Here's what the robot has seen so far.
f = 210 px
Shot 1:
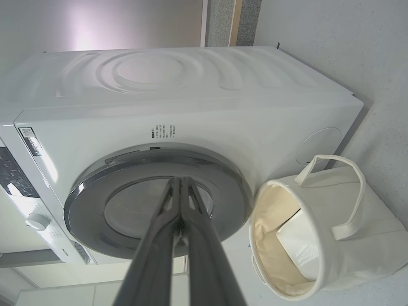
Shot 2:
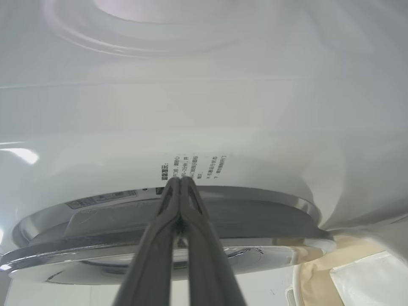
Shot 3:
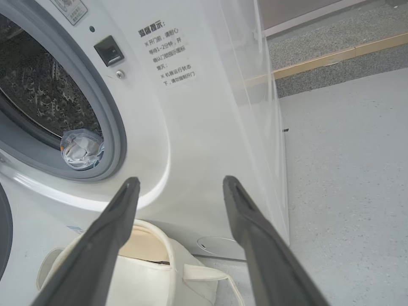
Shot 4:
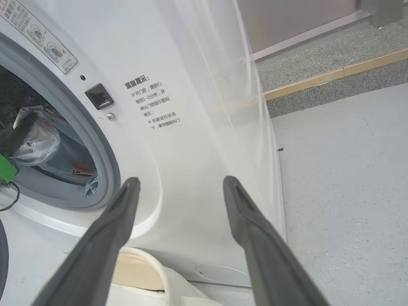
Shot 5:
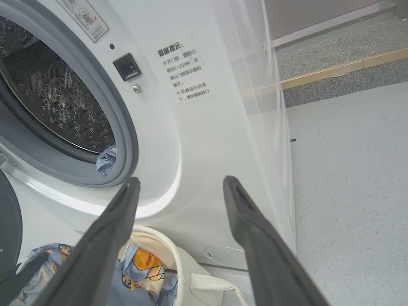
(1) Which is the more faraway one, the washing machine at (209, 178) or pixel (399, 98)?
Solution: pixel (399, 98)
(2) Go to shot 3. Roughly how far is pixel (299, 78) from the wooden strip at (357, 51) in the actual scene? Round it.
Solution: 0.20 m
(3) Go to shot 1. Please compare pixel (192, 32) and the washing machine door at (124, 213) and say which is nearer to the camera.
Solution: the washing machine door at (124, 213)
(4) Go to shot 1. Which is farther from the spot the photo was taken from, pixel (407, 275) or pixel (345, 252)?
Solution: pixel (407, 275)
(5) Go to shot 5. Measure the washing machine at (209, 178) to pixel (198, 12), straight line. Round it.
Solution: 0.18 m
